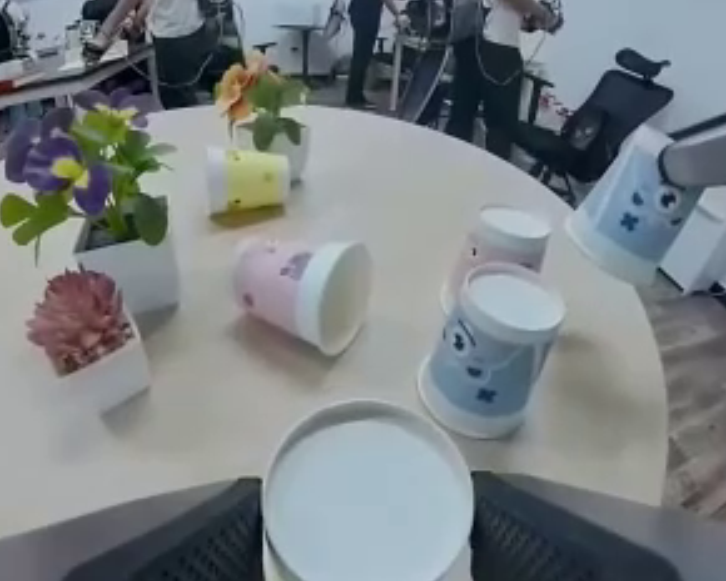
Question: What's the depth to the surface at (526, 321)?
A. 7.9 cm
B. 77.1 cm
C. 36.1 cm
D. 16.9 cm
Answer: D

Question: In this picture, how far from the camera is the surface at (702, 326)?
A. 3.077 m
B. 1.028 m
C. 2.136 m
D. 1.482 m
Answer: D

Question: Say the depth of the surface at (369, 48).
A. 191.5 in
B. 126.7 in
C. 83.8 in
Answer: B

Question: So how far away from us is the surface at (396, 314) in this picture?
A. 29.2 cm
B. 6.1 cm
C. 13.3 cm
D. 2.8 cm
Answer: A

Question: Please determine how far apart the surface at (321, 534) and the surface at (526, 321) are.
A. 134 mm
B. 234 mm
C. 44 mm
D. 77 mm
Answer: A

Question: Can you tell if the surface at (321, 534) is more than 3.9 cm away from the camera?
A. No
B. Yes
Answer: B

